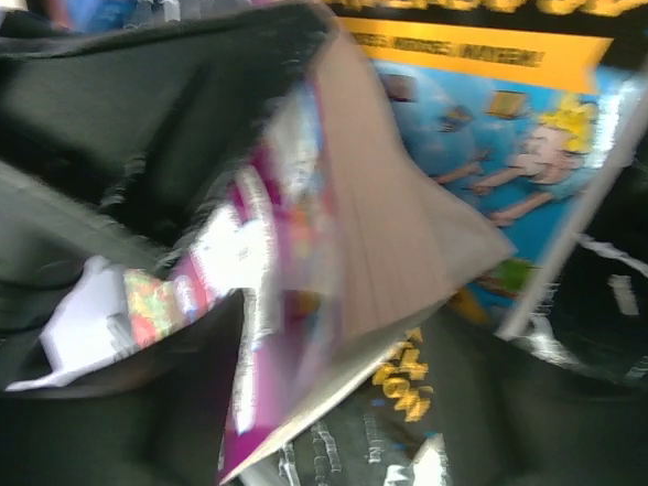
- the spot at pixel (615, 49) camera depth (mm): 92
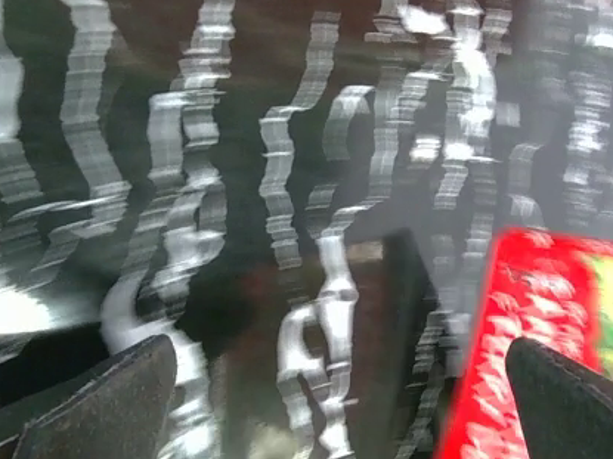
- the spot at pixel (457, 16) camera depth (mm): 227
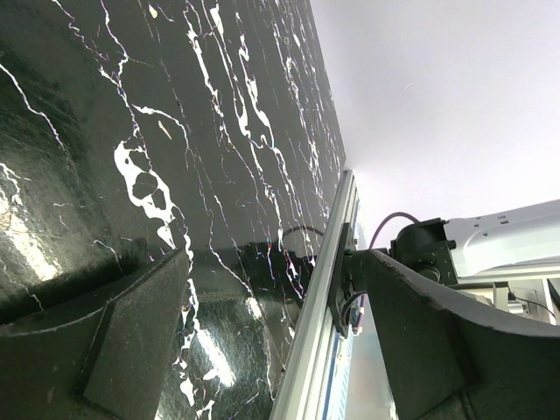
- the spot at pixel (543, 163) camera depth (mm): 647
